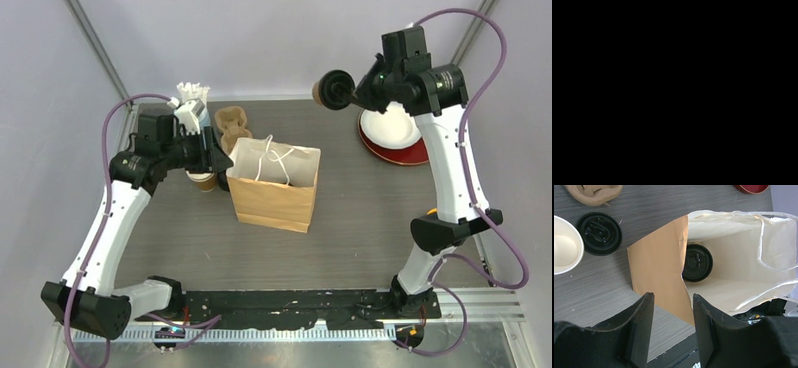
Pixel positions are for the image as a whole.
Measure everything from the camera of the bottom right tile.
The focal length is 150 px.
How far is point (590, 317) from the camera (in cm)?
33.9
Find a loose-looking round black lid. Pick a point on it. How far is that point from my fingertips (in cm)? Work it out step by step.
Where the fingertips would meet: pixel (672, 295), depth ~ 14.9 cm
Loose-looking round black lid: pixel (599, 233), depth ~ 30.3 cm
Ahead = object depth - fingertip depth = 30.3 - 14.9 = 15.4 cm
Right of the fingertips ~ -15.4 cm
Down from the fingertips ~ -10.7 cm
Total distance = sqrt(ahead**2 + right**2 + down**2) = sqrt(15.4**2 + (-15.4)**2 + (-10.7)**2) = 24.3 cm
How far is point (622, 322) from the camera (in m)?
0.075
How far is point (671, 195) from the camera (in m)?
0.421
